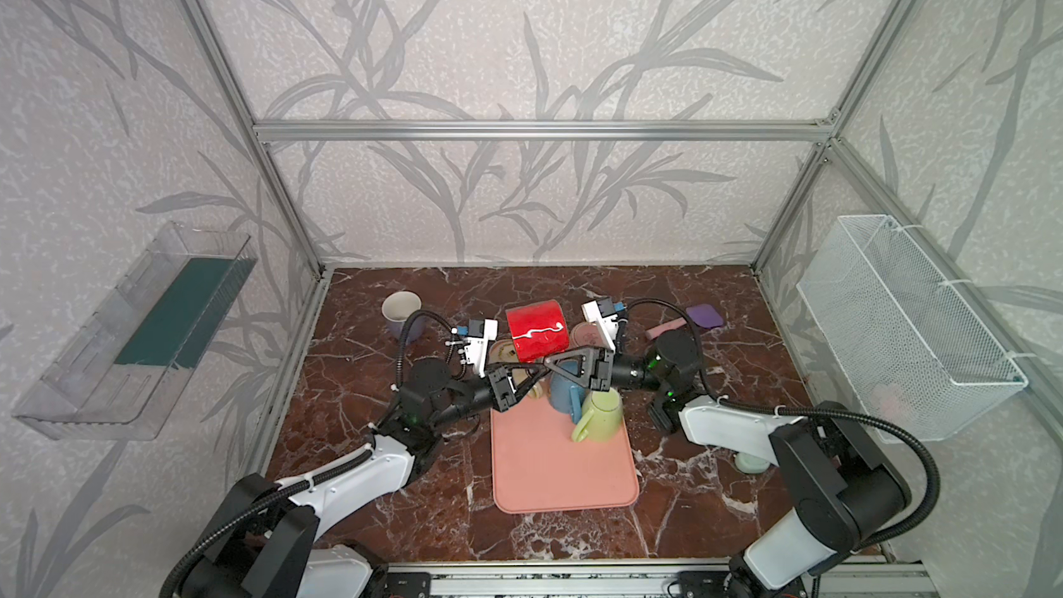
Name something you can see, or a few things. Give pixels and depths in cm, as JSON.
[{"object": "white wire basket", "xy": [937, 377], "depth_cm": 61.5}, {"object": "purple pink spatula", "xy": [704, 315], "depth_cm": 113.7}]
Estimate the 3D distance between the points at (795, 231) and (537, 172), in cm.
64.8
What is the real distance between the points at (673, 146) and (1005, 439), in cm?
74.6
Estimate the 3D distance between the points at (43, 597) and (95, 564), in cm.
6.5
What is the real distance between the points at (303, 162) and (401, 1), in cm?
41.7
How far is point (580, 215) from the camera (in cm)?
117.2
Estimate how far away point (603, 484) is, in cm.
86.7
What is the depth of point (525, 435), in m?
0.924
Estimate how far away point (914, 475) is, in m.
0.804
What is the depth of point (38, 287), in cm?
55.5
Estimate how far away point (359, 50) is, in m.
0.868
